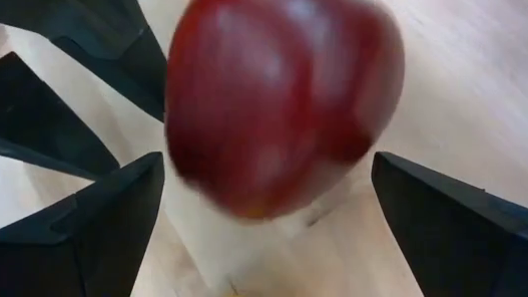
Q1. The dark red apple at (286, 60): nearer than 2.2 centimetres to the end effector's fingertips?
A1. no

